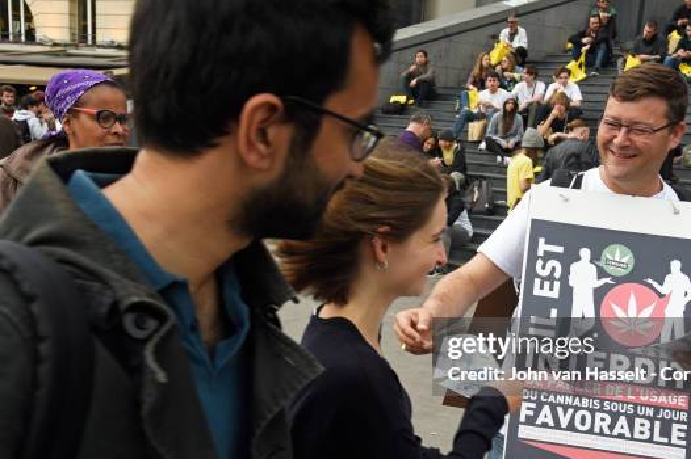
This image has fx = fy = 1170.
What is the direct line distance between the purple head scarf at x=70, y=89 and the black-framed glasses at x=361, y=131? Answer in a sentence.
I get 1.79 m.
